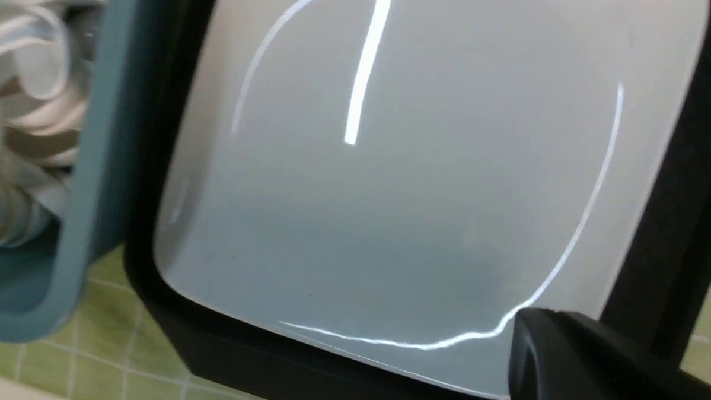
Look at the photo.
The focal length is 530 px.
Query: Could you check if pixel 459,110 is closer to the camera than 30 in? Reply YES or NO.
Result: YES
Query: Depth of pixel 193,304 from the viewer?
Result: 12.3 in
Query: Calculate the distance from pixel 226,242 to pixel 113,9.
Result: 5.4 in
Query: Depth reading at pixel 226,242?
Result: 12.2 in
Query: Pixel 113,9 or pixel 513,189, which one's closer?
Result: pixel 113,9
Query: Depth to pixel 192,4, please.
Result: 12.0 in
